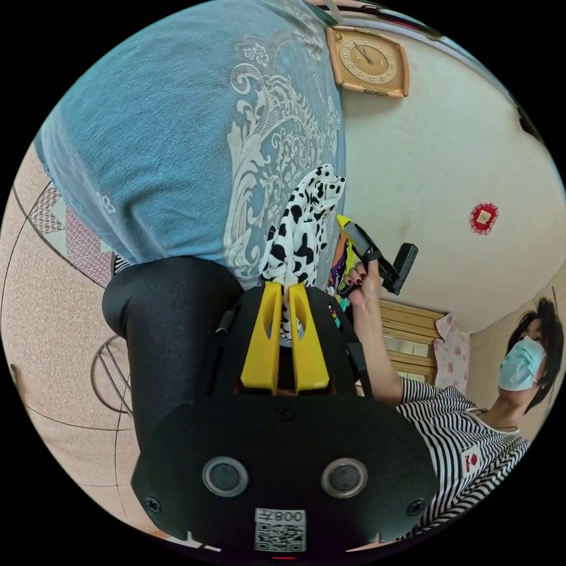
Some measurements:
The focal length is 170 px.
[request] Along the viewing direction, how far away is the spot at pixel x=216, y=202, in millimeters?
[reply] ~135 millimeters
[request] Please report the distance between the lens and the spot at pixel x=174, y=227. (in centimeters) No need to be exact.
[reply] ~13 centimeters
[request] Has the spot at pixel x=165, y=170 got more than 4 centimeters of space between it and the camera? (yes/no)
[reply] yes
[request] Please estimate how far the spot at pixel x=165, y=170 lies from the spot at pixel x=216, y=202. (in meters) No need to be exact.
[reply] ~0.06 meters
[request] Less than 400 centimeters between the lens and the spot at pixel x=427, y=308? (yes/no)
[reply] yes
